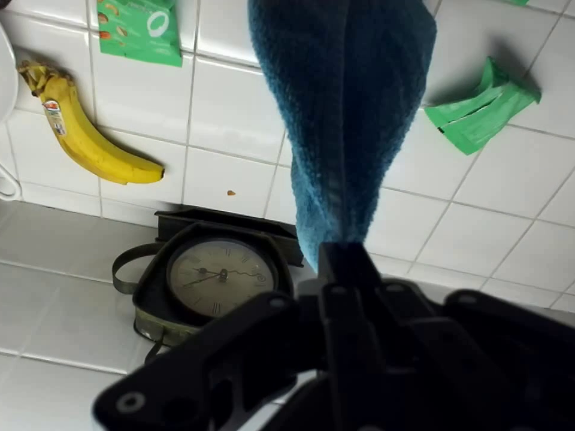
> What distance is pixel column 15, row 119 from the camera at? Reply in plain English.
Roughly 518 millimeters.
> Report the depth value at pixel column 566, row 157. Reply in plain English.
It's 515 millimeters away.
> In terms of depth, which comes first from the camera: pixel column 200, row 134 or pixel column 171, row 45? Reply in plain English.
The nearer one is pixel column 171, row 45.
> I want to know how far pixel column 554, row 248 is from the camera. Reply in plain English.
Maybe 601 millimeters.
